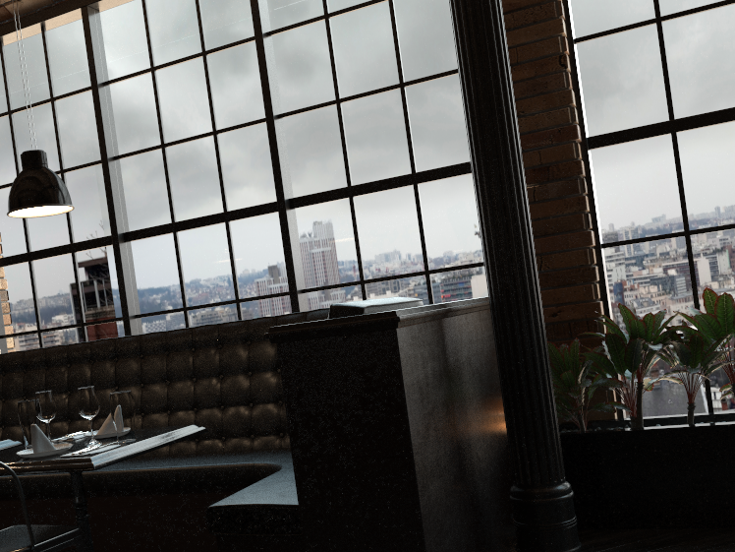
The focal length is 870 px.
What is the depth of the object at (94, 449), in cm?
348.5
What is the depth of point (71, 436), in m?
4.096
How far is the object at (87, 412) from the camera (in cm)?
374.0
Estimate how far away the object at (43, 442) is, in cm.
361.1
